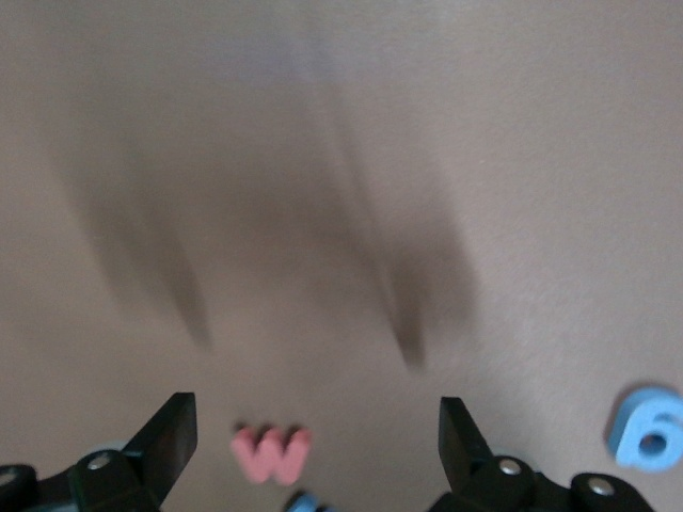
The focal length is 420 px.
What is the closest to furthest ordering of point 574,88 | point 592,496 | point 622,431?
1. point 592,496
2. point 574,88
3. point 622,431

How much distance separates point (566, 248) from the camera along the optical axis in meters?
0.158

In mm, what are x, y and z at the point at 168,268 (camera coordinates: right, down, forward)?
(-78, 3, 182)

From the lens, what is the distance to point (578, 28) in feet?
0.461

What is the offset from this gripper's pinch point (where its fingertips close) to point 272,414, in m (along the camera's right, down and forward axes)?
(-0.023, 0.010, 0.029)

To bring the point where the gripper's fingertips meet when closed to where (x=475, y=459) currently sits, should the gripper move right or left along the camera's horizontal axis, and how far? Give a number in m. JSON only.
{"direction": "right", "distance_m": 0.046}

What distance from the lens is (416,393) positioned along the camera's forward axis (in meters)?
0.180

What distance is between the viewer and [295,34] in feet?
0.501

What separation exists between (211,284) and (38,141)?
0.096 meters

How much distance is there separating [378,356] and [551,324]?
0.072 metres

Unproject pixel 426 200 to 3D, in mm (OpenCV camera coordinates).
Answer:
(32, -24, 161)

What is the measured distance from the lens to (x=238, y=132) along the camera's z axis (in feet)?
0.539

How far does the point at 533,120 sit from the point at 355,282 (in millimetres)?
91

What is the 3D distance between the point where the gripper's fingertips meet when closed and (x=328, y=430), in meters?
0.031

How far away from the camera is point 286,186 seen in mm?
167

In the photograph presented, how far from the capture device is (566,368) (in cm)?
16.9

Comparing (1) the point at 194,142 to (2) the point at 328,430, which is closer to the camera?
(1) the point at 194,142

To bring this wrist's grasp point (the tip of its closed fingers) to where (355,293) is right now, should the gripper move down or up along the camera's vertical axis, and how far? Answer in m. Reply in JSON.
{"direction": "up", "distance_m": 0.048}

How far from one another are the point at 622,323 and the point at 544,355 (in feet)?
0.104

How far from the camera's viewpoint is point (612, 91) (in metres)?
0.144

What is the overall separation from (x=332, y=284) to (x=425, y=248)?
41 millimetres

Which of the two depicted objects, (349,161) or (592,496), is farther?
(349,161)

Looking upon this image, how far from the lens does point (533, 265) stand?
6.35 inches

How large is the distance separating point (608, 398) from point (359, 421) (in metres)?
0.106

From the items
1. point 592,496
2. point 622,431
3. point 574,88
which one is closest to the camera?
point 592,496

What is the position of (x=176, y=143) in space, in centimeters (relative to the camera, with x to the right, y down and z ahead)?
(-6.9, -4.8, 16.9)
